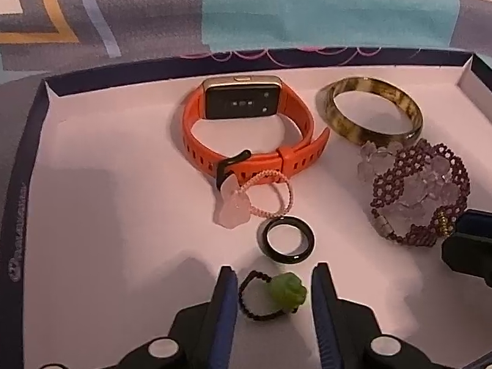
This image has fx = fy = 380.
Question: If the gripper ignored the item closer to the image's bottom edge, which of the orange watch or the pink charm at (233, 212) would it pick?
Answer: the orange watch

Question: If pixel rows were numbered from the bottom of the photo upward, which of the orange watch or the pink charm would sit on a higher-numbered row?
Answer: the orange watch

